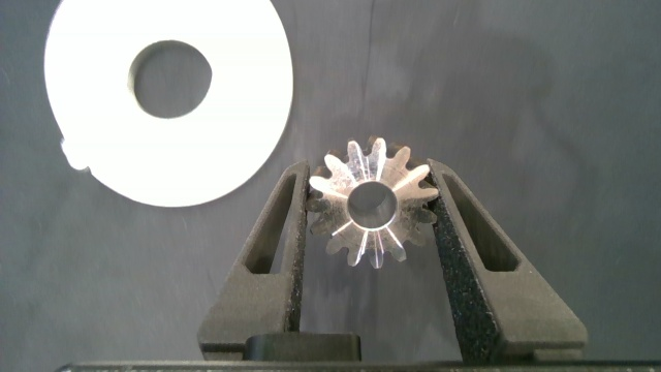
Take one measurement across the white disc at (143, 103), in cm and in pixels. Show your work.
Actual size: about 13.8 cm
Opposite edges: (51, 103), (290, 103)
Size in the image = 290 - 51 = 239 px
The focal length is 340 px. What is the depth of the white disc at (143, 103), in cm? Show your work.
Distance from the camera = focal length * actual size / size in the image = 340 * 13.8 / 239 = 19.6 cm
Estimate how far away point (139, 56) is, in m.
0.191
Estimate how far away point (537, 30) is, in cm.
18.7
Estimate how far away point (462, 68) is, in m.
0.189
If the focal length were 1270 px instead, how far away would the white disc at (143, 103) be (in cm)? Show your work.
Distance from the camera = focal length * actual size / size in the image = 1270 * 13.8 / 239 = 73.3 cm
